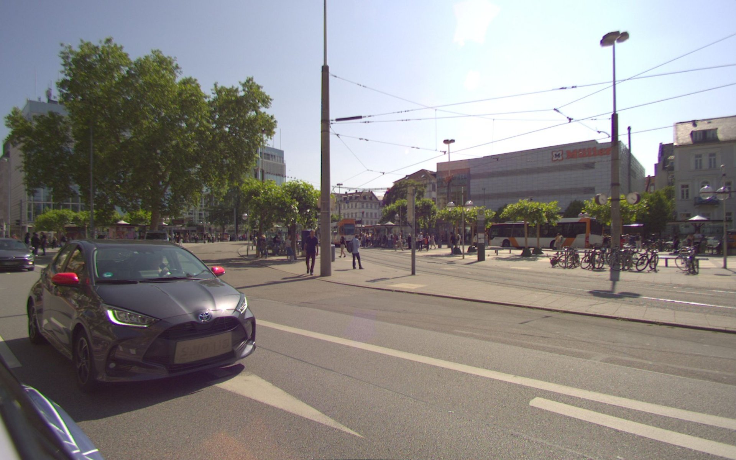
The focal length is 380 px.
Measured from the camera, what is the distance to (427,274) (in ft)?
63.6

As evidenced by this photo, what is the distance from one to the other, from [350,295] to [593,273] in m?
13.7

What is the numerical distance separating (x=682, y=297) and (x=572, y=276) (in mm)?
6236

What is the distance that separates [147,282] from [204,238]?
216 ft

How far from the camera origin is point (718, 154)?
5133 cm

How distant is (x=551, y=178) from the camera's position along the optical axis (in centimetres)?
6198

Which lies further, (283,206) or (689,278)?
(283,206)

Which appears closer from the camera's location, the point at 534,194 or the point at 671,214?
the point at 671,214

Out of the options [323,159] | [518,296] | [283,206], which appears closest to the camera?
[518,296]

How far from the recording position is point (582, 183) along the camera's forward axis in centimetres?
5950

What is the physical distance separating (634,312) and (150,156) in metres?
31.3

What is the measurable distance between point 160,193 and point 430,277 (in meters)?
27.4

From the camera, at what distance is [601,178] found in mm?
58023

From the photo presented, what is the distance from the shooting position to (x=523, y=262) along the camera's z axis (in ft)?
86.9

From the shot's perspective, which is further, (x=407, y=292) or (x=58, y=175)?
(x=58, y=175)

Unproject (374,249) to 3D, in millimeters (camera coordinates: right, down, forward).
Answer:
(1607, 2573, 49215)

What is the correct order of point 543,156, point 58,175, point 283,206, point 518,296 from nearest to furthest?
point 518,296 < point 283,206 < point 58,175 < point 543,156

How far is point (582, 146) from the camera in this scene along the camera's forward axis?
67.1 metres

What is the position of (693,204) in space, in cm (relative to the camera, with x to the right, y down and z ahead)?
(4558, -323, 5265)

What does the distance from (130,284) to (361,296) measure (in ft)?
23.3

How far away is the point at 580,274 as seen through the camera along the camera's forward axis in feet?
61.9

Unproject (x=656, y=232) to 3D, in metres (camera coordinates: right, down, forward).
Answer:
(38.41, 0.54, 49.91)

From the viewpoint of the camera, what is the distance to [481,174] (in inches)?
2700
